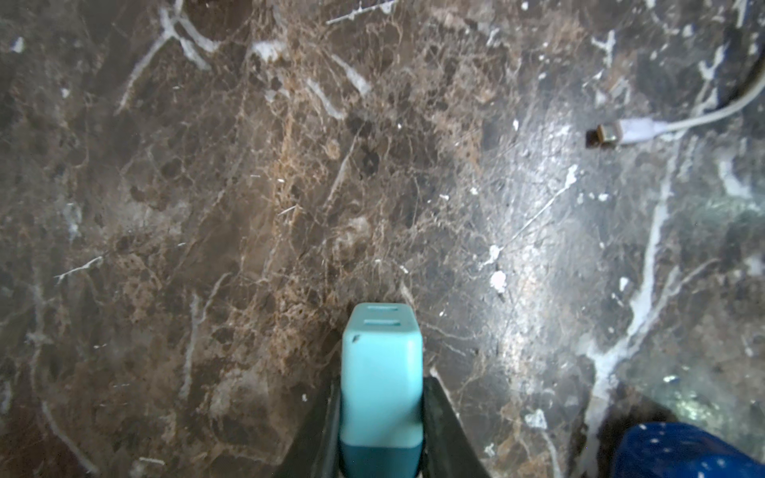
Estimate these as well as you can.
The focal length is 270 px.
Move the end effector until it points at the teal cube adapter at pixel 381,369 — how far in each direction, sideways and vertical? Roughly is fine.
0 mm to the right; 21 mm up
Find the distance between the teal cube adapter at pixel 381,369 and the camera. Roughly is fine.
approximately 78 mm
